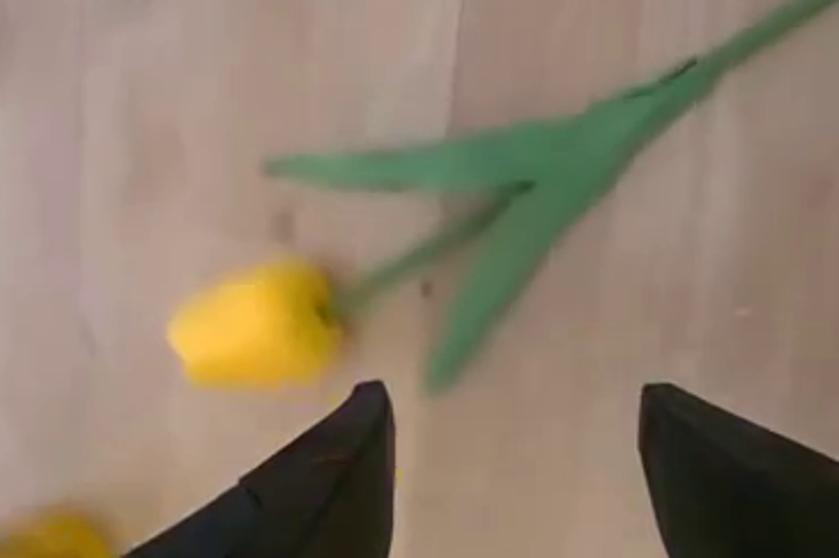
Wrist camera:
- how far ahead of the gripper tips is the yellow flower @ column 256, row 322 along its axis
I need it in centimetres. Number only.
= 10
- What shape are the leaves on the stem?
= Long, narrow and tapering
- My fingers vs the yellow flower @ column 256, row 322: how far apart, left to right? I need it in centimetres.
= left by 6
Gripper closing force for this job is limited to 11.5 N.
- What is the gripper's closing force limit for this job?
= 11.5 N
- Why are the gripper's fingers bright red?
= They aren't red; they are black.
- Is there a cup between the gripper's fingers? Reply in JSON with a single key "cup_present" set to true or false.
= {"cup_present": false}
